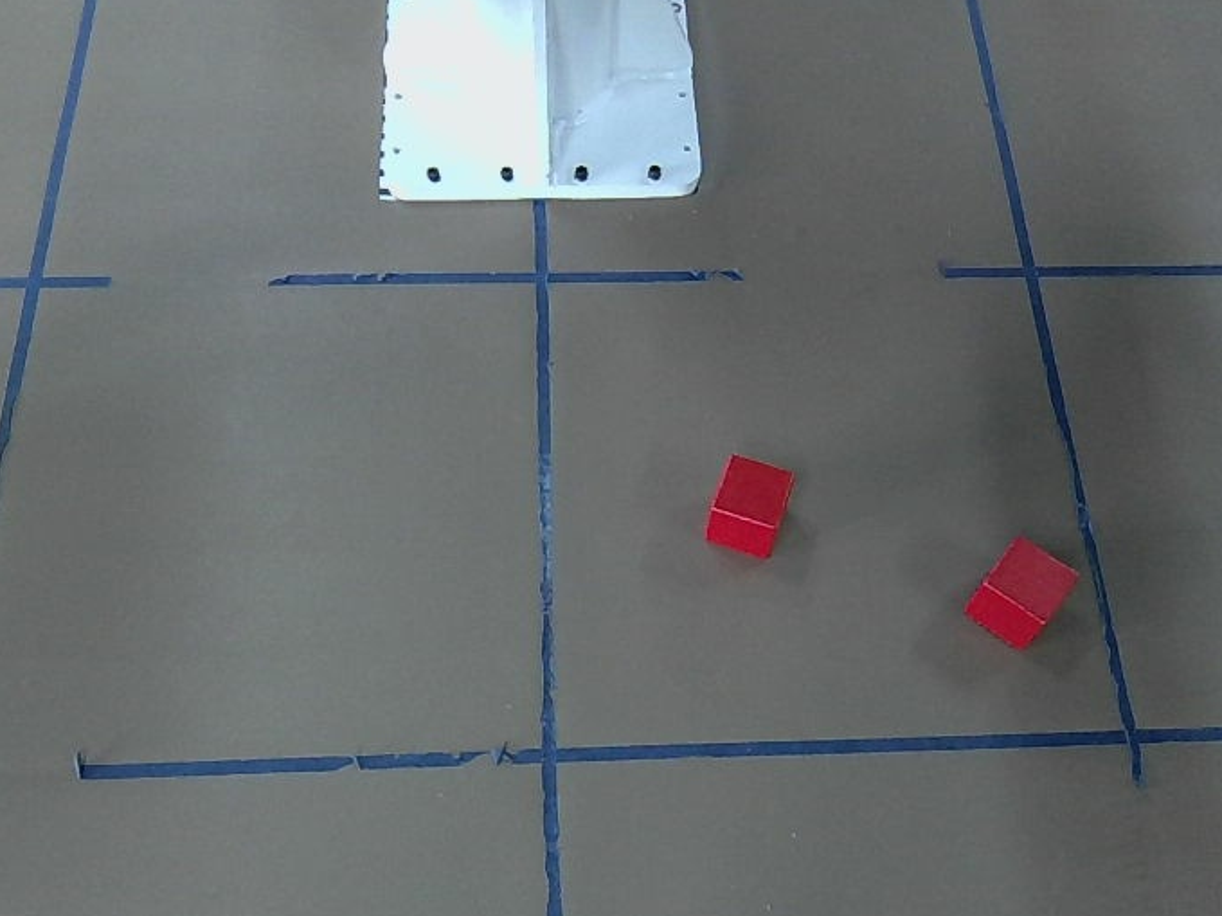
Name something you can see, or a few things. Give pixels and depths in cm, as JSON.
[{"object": "red block", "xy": [749, 508], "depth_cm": 86.3}]
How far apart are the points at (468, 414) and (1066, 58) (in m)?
0.651
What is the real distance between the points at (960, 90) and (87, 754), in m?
0.899
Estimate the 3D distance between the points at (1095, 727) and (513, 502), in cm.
44.0
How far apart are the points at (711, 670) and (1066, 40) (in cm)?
70.6
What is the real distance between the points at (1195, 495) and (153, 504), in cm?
77.3
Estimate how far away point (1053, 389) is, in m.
0.974
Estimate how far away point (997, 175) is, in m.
1.061
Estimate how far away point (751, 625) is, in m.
0.881
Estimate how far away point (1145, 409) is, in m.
0.973
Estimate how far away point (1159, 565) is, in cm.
91.9
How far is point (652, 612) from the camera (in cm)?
88.5
